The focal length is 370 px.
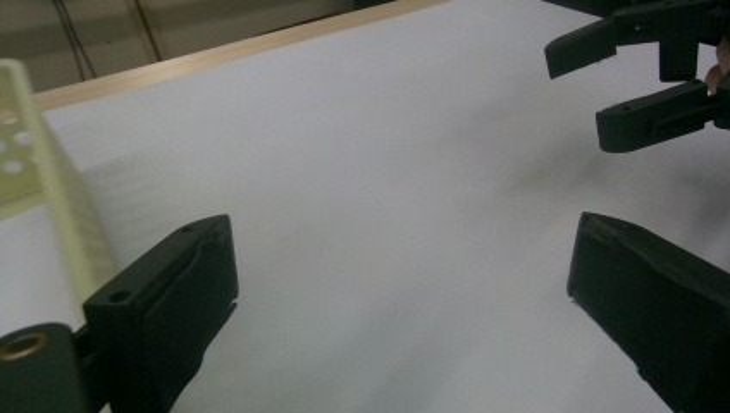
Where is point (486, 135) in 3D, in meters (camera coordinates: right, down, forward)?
(0.103, -0.059, 0.313)

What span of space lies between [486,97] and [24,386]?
0.373 metres

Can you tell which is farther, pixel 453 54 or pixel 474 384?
pixel 453 54

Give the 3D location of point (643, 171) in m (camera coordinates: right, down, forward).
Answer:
(0.214, -0.026, 0.283)

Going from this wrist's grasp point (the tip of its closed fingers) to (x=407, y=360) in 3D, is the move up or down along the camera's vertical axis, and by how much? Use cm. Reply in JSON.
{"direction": "down", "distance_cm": 6.7}

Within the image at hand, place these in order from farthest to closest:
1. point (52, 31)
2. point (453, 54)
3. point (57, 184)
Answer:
point (52, 31) > point (453, 54) > point (57, 184)

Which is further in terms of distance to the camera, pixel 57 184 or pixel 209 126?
pixel 209 126

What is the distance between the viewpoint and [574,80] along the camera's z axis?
0.388 meters

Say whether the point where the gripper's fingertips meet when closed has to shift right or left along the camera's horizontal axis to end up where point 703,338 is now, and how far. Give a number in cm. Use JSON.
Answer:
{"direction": "right", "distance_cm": 4.4}

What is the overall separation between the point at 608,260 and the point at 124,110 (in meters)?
0.383

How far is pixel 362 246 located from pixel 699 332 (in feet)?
0.574

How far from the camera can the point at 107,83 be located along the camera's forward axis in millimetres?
418

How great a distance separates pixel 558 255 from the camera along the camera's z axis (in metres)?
0.224

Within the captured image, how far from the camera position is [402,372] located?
0.173m

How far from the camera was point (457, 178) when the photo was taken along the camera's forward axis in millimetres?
273

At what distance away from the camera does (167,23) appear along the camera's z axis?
1317 mm

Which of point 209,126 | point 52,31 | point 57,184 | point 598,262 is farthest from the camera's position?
point 52,31

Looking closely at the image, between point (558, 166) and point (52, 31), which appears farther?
point (52, 31)

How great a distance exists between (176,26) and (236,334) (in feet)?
4.896

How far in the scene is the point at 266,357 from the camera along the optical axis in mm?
178

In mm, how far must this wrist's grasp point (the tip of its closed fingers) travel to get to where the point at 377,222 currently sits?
128

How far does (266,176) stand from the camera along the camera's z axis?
0.272 m

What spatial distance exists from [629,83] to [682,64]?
183mm

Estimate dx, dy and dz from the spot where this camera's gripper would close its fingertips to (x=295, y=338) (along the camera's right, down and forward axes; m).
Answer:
(-0.045, 0.059, 0.072)

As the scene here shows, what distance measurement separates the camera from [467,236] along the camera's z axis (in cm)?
23.3

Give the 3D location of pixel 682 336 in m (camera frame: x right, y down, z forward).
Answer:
(0.055, 0.023, 0.064)

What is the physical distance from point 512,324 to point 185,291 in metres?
0.169
